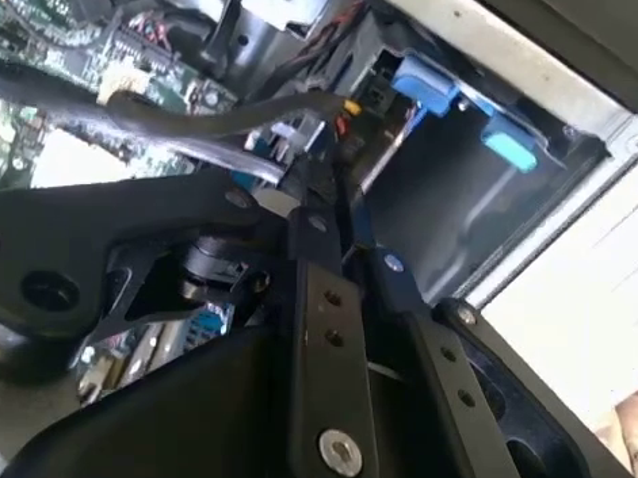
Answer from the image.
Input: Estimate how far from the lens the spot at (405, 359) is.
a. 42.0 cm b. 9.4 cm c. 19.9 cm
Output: b
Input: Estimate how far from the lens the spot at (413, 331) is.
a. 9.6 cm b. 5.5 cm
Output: a
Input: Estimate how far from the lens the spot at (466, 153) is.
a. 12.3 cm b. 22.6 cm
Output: b
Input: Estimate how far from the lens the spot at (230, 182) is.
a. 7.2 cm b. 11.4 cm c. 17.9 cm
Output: b
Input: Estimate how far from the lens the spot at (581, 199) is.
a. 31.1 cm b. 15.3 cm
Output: b
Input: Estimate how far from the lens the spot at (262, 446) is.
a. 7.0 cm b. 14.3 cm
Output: a
